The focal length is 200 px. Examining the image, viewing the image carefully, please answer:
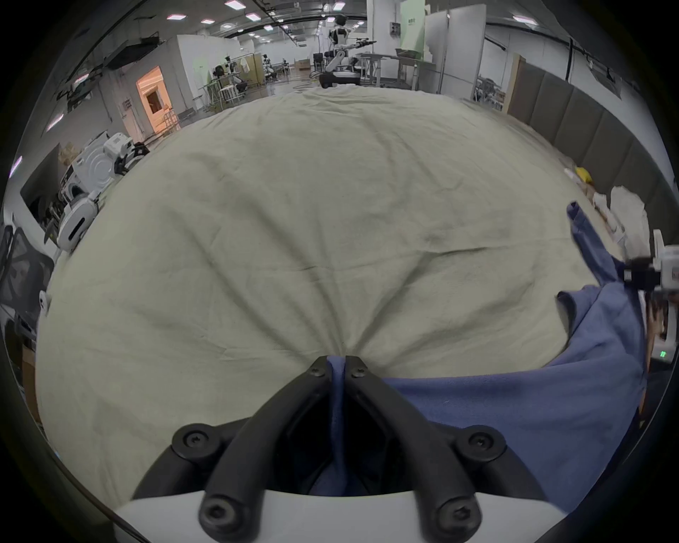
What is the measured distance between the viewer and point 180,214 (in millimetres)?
170

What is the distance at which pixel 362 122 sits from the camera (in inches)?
10.76

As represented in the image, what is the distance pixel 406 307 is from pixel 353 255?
49 mm

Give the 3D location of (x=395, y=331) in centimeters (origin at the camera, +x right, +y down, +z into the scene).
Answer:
(3.2, 3.4, 11.0)

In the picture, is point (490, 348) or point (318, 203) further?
point (318, 203)

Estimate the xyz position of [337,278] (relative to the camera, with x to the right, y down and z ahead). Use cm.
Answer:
(-0.2, 0.4, 12.5)

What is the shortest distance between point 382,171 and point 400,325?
0.508 ft

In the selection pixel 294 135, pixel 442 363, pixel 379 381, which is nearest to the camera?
pixel 379 381

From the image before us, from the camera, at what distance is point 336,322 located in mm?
112

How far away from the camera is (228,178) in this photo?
196mm

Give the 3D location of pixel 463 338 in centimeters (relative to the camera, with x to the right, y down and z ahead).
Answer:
(7.7, 4.2, 10.5)

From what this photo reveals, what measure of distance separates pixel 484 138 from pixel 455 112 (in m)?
0.185

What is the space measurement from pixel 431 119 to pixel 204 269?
0.467 meters

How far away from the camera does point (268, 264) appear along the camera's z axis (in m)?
0.132

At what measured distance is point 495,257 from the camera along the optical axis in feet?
0.433

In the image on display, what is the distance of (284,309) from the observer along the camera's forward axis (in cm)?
11.5

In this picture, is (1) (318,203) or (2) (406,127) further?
(2) (406,127)

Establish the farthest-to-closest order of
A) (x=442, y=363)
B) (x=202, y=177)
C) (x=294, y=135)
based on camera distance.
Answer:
1. (x=294, y=135)
2. (x=202, y=177)
3. (x=442, y=363)

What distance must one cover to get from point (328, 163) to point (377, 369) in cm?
20.0

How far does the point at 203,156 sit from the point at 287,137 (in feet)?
0.500

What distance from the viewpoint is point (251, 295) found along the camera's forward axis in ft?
0.394

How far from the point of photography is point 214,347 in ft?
0.335

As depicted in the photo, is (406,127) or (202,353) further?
(406,127)
